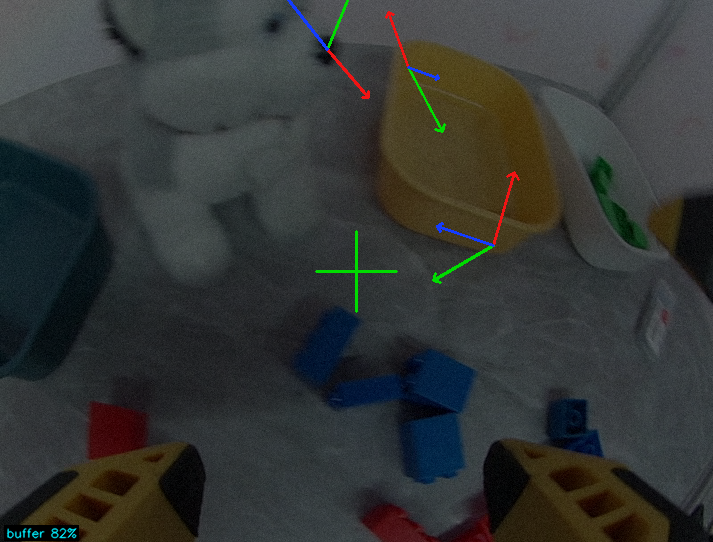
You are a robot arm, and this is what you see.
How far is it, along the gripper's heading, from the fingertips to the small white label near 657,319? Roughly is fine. Approx. 8 inches.
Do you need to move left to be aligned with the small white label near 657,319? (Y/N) N.
